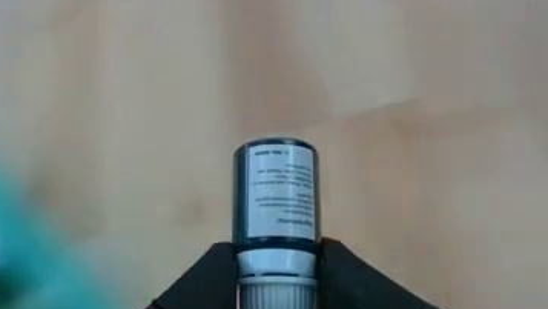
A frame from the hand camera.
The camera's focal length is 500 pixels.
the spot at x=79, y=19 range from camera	29.6 centimeters
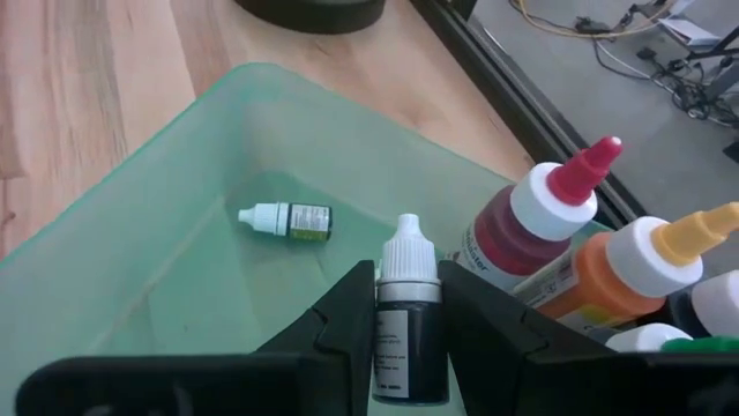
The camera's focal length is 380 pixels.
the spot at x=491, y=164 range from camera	27.7 centimeters
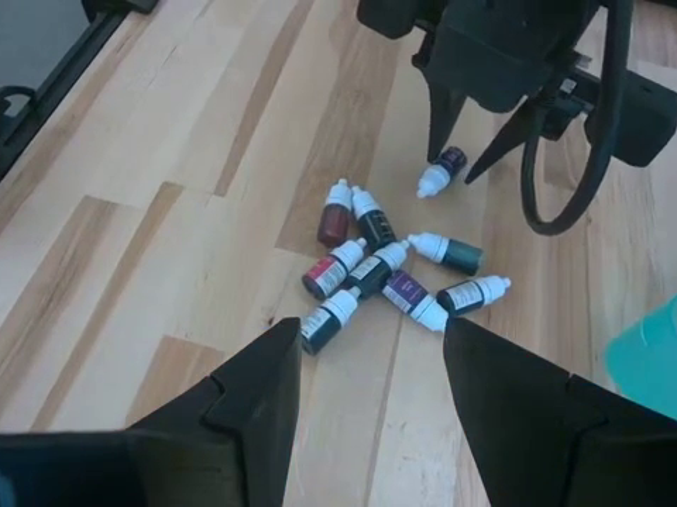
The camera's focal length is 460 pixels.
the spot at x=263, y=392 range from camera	7.0 centimeters
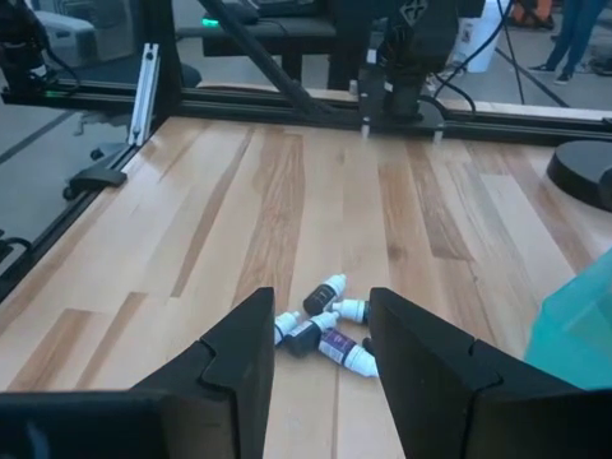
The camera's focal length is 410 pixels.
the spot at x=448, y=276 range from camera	38.5 centimeters
